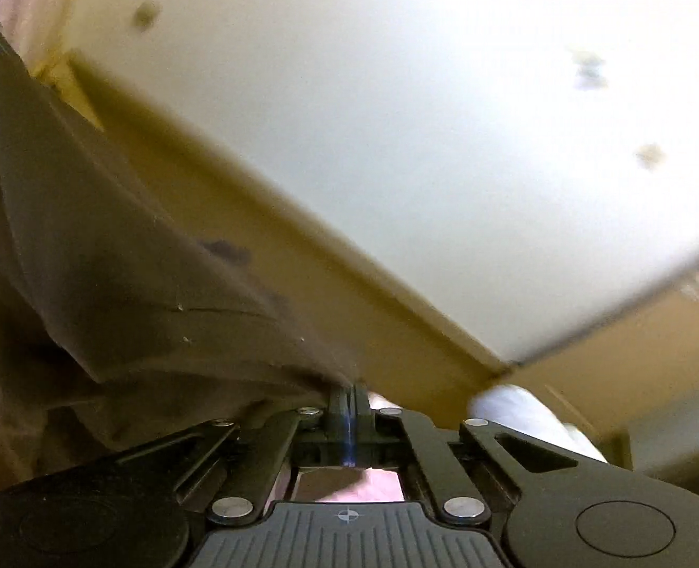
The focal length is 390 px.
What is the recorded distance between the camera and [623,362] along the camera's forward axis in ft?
4.392

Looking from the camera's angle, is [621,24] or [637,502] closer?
[637,502]

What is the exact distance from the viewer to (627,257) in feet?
3.852

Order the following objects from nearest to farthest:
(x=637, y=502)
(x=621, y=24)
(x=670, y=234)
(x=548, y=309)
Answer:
(x=637, y=502) → (x=621, y=24) → (x=670, y=234) → (x=548, y=309)

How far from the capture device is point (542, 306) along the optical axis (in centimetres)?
138.4

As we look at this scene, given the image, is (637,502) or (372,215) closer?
(637,502)

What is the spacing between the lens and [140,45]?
1.033 meters

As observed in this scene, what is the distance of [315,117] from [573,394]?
1497 millimetres

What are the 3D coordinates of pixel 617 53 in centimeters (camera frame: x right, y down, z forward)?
(76.3, -65.8, 79.2)

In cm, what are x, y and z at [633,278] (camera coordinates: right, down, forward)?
(106.3, -3.3, 121.0)

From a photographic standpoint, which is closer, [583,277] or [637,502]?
[637,502]

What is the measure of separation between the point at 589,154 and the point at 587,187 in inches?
4.47

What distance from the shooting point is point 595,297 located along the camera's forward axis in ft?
4.269

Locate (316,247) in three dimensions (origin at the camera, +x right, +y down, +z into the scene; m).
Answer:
(-0.116, -0.130, 1.414)

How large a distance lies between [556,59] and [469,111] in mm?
312

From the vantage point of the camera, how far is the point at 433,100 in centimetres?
103.6

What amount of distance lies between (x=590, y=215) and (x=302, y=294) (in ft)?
3.291

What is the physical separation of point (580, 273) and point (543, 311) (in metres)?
0.215

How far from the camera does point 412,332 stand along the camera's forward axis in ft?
4.885

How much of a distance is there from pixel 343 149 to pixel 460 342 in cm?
88.2

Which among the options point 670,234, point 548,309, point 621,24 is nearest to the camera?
point 621,24

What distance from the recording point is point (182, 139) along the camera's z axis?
125.2cm

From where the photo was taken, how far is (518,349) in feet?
5.027
